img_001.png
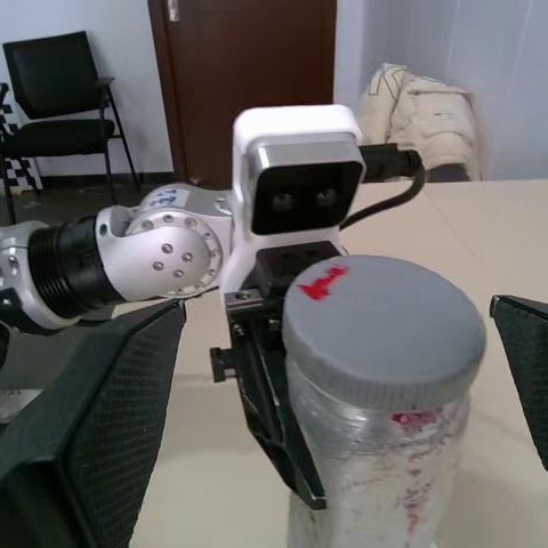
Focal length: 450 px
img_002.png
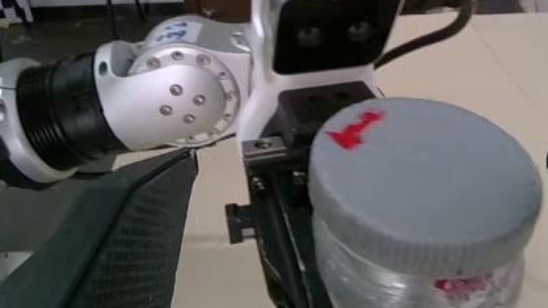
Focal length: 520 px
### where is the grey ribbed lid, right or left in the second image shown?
right

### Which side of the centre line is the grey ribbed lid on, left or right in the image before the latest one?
right

